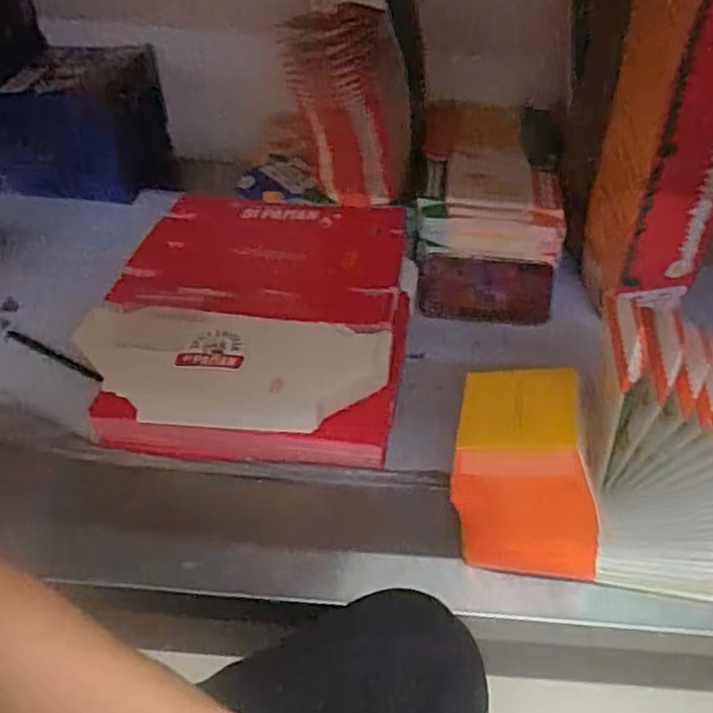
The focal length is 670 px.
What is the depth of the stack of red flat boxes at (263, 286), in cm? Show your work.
Opposite edges: (76, 331), (407, 331)
True size parallel to the image plane ≈ 37.3 cm
Apparent size = 407 − 76 = 331 px
Distance = focal length × true size ÷ apparent size = 670 × 37.3 ÷ 331 = 75.5 cm
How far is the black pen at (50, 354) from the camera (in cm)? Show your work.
Opposite edges: (6, 331), (103, 379)
True size parallel to the image plane ≈ 12.2 cm
Apparent size = √((103 − 6)² + (379 − 331)²) = 108 px
Distance = focal length × true size ÷ apparent size = 670 × 12.2 ÷ 108 = 75.7 cm
